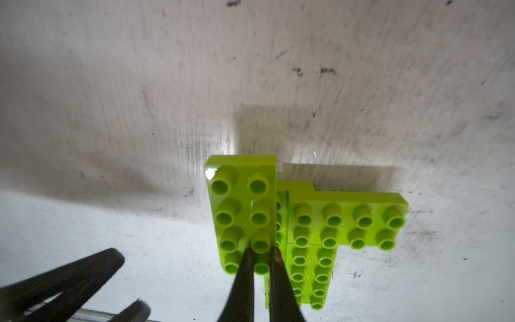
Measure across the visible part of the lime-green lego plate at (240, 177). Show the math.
Real span ~ 3.1 cm
Opposite edges: (213, 215), (276, 214)
Span in pixels = sqrt((276 - 213)**2 + (215 - 214)**2) = 63 px
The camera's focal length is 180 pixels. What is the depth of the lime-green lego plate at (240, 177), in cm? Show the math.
Distance from the camera = focal length * real span / span in pixels = 180 * 3.1 / 63 = 8.9 cm
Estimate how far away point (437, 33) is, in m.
0.084
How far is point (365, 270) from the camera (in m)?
0.153
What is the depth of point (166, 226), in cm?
13.8
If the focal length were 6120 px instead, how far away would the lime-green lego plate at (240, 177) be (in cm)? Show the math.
Distance from the camera = focal length * real span / span in pixels = 6120 * 3.1 / 63 = 301.1 cm
